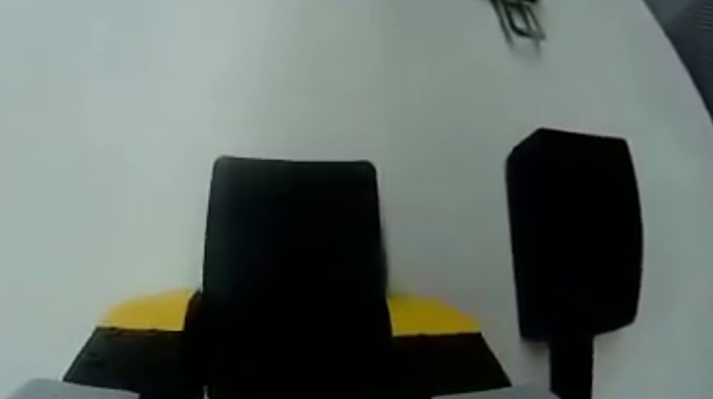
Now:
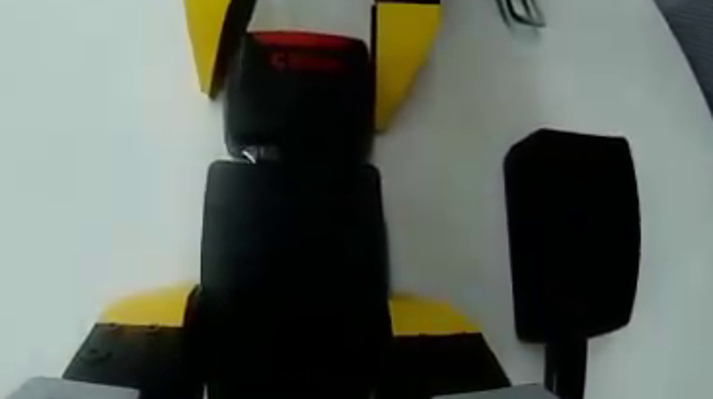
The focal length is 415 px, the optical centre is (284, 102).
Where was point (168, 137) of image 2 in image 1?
[178, 136]
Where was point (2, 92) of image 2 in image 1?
[19, 92]
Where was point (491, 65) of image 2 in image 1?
[492, 75]
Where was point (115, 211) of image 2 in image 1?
[124, 204]
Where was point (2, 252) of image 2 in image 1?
[9, 241]
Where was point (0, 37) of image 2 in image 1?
[20, 42]
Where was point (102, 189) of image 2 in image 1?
[112, 184]
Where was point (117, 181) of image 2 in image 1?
[127, 177]
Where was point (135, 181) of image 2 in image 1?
[144, 177]
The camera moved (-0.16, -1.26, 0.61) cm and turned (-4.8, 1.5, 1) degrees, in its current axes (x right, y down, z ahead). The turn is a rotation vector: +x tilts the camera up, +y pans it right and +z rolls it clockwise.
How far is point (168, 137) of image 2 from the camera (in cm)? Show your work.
Match in image 1: (178, 136)
Lens distortion: small
Corrected for the turn = (178, 136) rotated by (4.8, -1.5, -1) degrees = (167, 103)
Disparity in y = 103 - 137 = -34 px
Pixels from centre = 103 - 102 = 1 px
Depth = (focal length × move down - pixels from centre × move ahead) / disparity = (415 × (-1.26) - 1 × 0.61) / (-34) = (-522.9 - 0.61) / (-34) = -523.51 / (-34) = 15.4 cm
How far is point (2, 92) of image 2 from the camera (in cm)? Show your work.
Match in image 1: (19, 92)
Lens distortion: too large to triangulate
Estimated depth ≈ 16.4 cm
